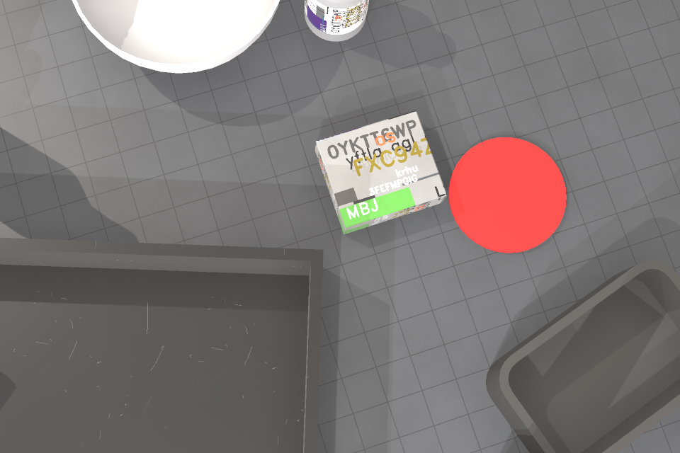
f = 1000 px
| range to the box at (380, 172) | 79.0 cm. |
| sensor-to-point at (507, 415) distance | 76.8 cm. |
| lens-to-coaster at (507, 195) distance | 81.7 cm. |
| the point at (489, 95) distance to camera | 83.7 cm. |
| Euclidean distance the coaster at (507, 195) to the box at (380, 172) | 11.0 cm. |
